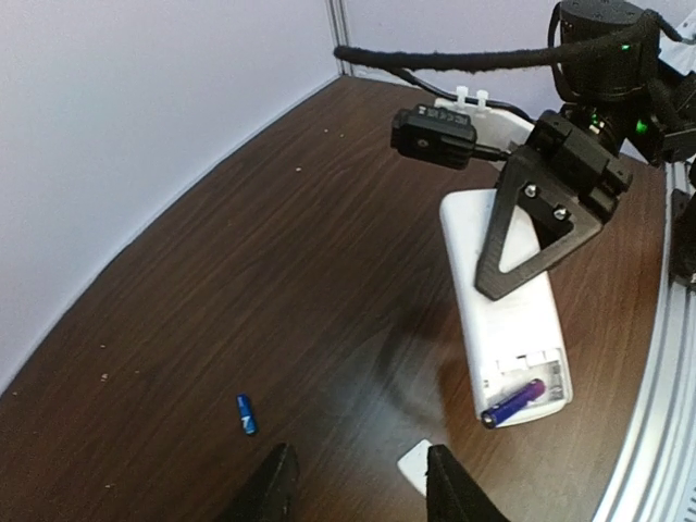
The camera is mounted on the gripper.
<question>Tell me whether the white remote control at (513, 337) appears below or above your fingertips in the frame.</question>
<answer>Above</answer>
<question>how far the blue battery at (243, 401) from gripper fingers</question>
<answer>About 27.8 centimeters</answer>
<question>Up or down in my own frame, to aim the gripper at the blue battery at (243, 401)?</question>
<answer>Down</answer>
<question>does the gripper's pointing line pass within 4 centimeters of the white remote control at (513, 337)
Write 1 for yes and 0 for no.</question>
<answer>0</answer>
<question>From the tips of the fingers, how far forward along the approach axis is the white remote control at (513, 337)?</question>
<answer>About 8.3 centimeters</answer>
